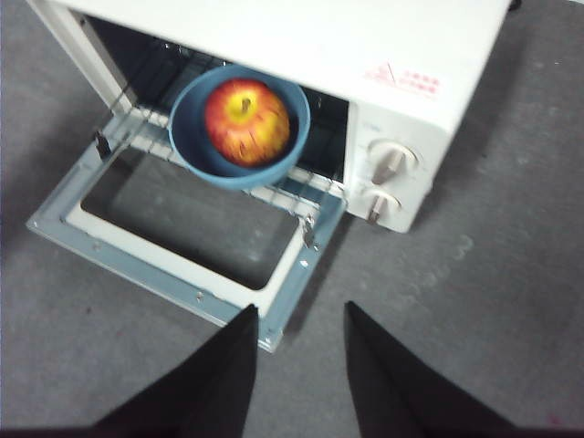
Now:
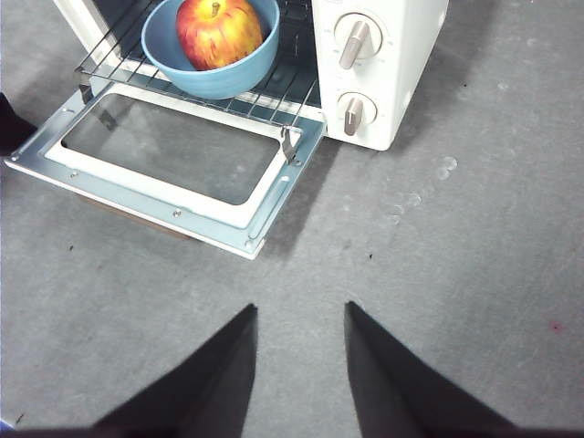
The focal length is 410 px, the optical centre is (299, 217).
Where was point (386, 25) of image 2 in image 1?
[423, 156]
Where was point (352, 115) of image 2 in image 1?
[376, 214]
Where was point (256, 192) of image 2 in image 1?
[275, 276]
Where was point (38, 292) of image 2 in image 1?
[58, 357]
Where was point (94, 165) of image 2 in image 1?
[113, 233]
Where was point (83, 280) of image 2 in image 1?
[102, 347]
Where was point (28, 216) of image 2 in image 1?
[44, 272]
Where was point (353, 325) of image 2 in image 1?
on the gripper
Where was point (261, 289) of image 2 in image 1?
[277, 368]
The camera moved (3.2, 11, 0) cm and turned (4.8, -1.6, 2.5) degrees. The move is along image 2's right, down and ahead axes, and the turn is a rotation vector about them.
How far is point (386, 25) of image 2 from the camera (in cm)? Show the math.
In image 1: (423, 156)
Lens distortion: small
With the camera's turn undone = (423, 156) rotated by (-4.8, 1.6, -2.5) degrees = (432, 185)
Parallax in y = 185 - 25 = 160 px
Pixels from centre = 185 - 217 = -32 px
Depth = (focal length * move down - pixels from centre * move ahead) / parallax = (410 * 11 - (-32) * 0) / 160 = (4510 - 0) / 160 = 4510 / 160 = 28.2 cm
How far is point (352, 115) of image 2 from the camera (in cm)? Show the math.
In image 1: (376, 214)
Lens distortion: small
With the camera's turn undone = (376, 214) rotated by (-4.8, 1.6, -2.5) degrees = (389, 245)
Parallax in y = 245 - 115 = 130 px
Pixels from centre = 245 - 217 = 28 px
Depth = (focal length * move down - pixels from centre * move ahead) / parallax = (410 * 11 - 28 * 0) / 130 = (4510 - 0) / 130 = 4510 / 130 = 34.7 cm
